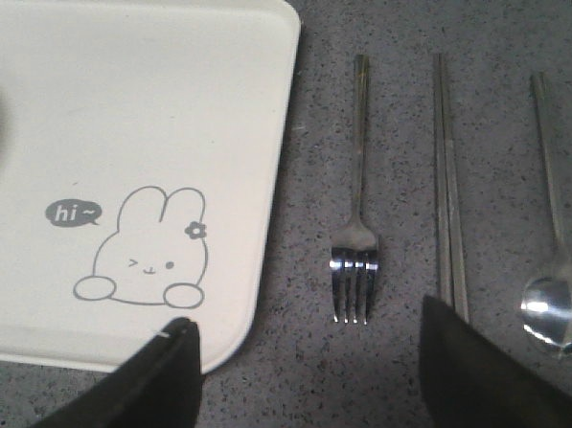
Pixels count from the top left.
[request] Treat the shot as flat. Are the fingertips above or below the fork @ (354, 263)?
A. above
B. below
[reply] B. below
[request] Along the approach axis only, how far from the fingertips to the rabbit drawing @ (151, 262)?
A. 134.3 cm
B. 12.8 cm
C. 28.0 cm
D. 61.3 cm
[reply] B. 12.8 cm
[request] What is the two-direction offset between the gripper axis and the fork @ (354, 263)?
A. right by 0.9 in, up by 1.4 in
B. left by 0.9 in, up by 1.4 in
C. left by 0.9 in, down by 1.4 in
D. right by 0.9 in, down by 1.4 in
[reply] D. right by 0.9 in, down by 1.4 in
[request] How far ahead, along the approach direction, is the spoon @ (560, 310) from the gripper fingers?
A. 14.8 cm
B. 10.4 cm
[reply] B. 10.4 cm
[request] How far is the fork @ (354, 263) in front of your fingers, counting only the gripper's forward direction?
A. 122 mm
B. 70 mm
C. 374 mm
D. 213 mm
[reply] A. 122 mm
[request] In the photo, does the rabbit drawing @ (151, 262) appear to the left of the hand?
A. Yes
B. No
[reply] A. Yes
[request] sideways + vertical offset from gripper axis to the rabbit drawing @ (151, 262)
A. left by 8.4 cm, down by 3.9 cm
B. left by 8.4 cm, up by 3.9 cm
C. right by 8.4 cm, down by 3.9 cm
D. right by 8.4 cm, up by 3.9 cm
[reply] A. left by 8.4 cm, down by 3.9 cm
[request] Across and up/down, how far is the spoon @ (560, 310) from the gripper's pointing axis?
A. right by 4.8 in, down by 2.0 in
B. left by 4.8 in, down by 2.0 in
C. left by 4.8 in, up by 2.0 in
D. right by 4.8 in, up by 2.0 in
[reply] A. right by 4.8 in, down by 2.0 in
